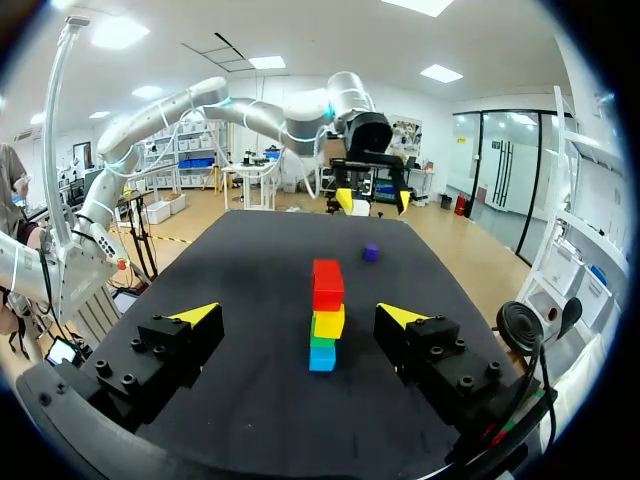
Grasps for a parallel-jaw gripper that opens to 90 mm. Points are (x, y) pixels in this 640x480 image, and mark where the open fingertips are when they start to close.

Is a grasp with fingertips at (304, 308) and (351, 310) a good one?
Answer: Yes

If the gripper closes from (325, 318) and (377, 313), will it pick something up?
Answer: No

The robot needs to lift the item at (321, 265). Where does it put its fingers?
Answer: [[303, 296], [347, 297]]

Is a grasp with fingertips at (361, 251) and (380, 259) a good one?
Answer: Yes

